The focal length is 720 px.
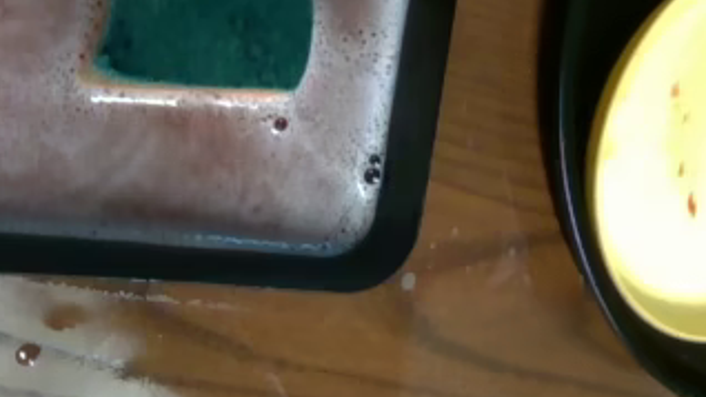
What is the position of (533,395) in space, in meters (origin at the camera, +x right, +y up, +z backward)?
(0.086, -0.093, -0.334)

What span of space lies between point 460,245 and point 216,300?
10.4cm

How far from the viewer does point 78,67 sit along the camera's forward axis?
0.774ft

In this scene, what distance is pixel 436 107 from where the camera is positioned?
0.275m

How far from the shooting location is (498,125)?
0.302 metres

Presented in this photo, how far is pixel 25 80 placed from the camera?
232 mm

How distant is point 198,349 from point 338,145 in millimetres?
93

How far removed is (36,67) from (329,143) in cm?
10.0

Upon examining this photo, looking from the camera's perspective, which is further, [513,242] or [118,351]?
[513,242]

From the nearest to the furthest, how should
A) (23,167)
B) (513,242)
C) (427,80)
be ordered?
(23,167)
(427,80)
(513,242)

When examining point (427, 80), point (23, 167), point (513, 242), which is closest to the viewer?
point (23, 167)

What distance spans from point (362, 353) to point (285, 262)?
58mm

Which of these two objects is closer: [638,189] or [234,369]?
[234,369]

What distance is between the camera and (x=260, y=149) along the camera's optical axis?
0.260m

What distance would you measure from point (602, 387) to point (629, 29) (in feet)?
0.565

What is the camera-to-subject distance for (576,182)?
11.78 inches

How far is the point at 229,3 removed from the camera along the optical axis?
0.236 metres

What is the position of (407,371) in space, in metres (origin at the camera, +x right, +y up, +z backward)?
(0.024, -0.074, -0.307)

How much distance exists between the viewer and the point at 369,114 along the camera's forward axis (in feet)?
0.897

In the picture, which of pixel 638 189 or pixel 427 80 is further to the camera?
pixel 638 189

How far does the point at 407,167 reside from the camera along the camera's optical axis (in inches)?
10.86

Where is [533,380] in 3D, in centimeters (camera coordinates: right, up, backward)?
(8.5, -8.5, -33.2)

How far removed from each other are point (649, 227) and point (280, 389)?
18.3 cm
